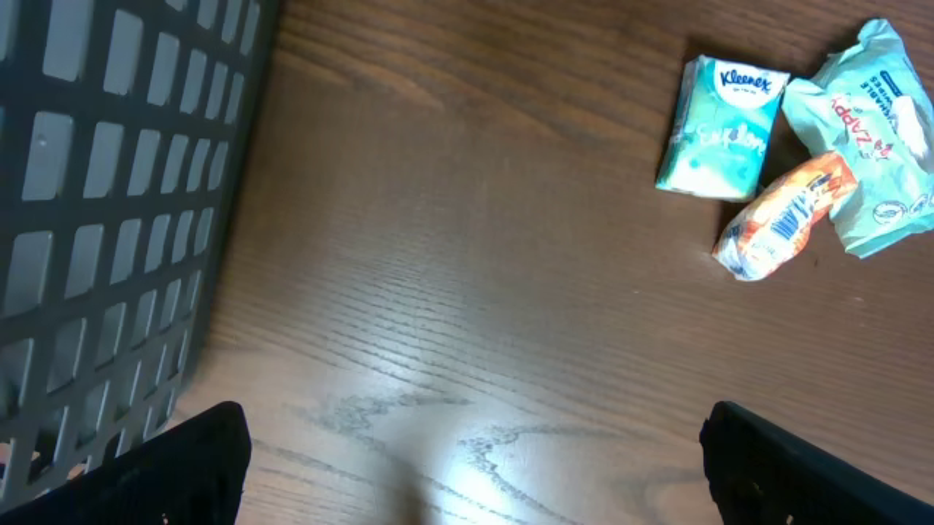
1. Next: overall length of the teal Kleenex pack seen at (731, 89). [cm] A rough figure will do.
7 cm
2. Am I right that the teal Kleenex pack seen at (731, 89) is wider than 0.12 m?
no
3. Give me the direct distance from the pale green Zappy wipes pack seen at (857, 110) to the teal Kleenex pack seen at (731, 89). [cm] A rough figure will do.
7 cm
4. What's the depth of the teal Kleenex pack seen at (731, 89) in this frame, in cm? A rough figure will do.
26 cm
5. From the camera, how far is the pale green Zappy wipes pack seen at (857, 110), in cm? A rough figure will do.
25 cm
